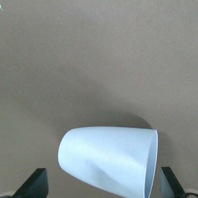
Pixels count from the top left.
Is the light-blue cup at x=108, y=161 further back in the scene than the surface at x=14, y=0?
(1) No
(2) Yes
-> 1
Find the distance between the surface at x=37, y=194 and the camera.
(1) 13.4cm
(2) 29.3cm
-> 1
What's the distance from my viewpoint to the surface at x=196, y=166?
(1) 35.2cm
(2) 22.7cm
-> 2
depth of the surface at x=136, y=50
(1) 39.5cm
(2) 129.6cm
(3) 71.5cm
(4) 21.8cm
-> 4
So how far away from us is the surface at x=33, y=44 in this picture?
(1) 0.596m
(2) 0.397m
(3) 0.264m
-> 3
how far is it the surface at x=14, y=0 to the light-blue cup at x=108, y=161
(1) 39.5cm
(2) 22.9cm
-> 2
